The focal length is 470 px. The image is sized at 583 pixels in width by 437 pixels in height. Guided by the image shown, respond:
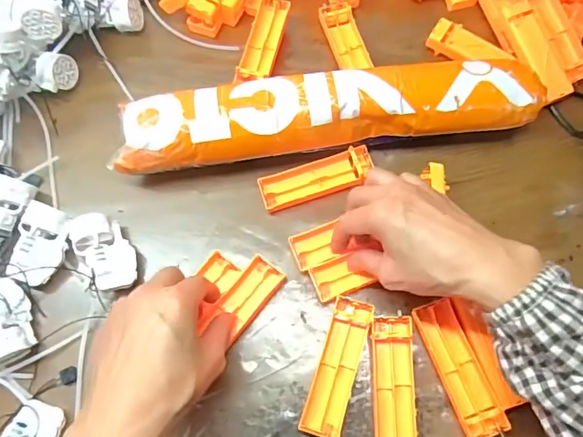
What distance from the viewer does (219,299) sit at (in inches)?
15.88

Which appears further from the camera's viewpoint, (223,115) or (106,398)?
(223,115)

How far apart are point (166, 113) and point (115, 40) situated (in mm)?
178

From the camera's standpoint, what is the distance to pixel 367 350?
39.5cm

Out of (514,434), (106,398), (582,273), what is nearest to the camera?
(106,398)

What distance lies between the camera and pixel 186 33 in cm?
52.6

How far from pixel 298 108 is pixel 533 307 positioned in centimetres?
24.3

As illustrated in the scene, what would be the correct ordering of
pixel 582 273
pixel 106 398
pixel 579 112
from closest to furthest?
1. pixel 106 398
2. pixel 582 273
3. pixel 579 112

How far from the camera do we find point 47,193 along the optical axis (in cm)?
46.7

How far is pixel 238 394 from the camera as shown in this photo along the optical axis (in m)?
0.389

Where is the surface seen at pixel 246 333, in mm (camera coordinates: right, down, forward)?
(-39, 100, 410)

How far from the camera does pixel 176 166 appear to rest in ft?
1.404

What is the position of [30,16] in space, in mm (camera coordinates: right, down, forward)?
(-241, -187, 442)

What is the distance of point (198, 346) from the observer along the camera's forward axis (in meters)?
0.323

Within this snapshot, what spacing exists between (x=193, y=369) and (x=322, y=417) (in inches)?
4.92

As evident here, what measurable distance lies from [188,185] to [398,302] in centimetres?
22.9

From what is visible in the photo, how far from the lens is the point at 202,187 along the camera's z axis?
46.2cm

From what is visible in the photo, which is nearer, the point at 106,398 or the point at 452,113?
the point at 106,398

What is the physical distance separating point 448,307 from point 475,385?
65 millimetres

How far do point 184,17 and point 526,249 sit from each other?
42.3 centimetres

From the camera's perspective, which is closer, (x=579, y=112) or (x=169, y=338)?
(x=169, y=338)

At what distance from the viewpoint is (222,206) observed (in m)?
0.454

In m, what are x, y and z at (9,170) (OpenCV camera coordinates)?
(-0.273, -0.047, 0.467)
